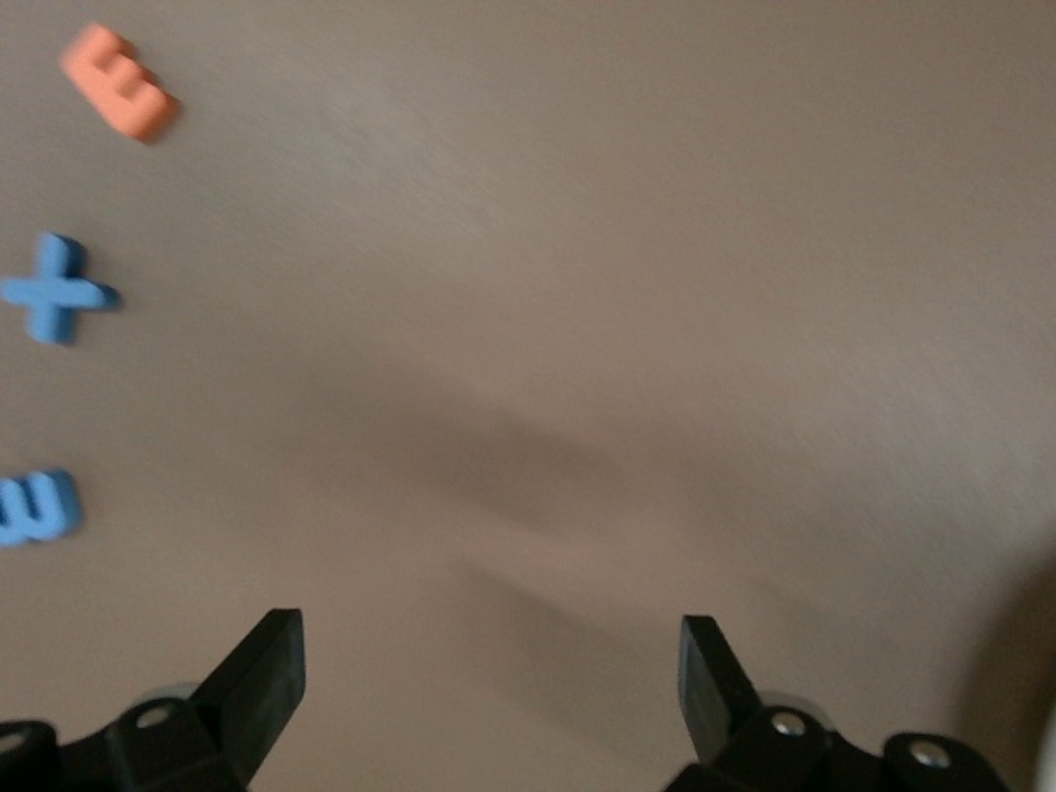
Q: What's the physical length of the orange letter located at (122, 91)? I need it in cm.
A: Estimated 4.0 centimetres.
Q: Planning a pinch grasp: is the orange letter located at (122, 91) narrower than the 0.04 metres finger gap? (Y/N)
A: Y
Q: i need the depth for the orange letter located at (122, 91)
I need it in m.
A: Estimated at 0.210 metres.
